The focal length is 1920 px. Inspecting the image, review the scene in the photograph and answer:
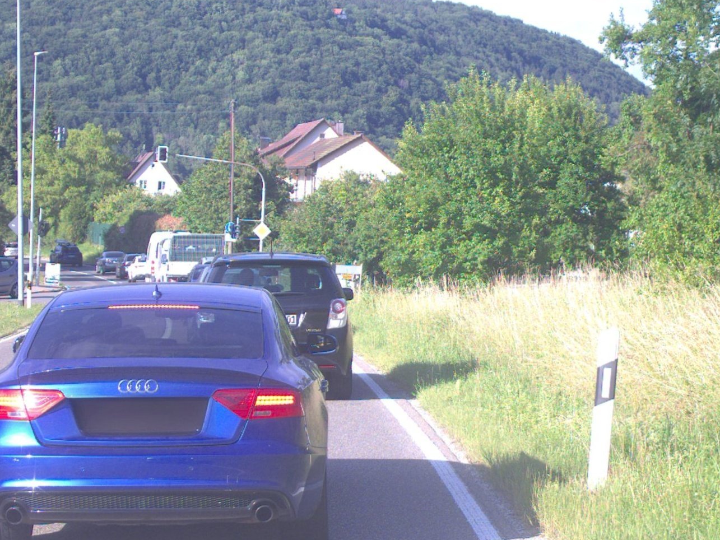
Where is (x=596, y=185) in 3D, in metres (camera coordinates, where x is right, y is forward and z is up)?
(7.99, 64.90, 2.83)

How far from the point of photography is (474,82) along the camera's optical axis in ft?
177

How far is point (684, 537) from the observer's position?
358 inches

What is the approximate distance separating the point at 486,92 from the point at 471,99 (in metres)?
0.64

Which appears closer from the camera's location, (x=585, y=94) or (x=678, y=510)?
(x=678, y=510)

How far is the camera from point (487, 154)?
51.9m

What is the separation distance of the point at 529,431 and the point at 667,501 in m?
4.89

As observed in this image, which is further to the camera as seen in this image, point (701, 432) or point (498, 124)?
point (498, 124)

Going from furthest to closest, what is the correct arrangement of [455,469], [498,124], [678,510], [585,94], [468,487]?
[585,94]
[498,124]
[455,469]
[468,487]
[678,510]

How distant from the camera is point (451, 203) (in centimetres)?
5302

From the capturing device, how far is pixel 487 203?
52.3 meters

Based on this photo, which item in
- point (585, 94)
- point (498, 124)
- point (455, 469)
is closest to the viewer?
point (455, 469)

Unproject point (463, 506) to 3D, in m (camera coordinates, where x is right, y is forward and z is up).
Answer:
(0.64, 11.96, -1.46)

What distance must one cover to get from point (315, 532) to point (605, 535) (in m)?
1.44

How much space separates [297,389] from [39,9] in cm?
5124

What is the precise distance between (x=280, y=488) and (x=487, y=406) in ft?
30.6

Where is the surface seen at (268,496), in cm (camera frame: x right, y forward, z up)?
(-43, 894, -105)

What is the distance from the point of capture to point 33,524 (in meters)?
9.03

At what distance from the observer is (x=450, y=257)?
5185 cm

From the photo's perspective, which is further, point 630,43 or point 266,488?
point 630,43

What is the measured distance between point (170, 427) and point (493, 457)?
564cm

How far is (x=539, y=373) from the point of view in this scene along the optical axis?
867 inches

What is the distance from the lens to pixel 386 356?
28.9 meters
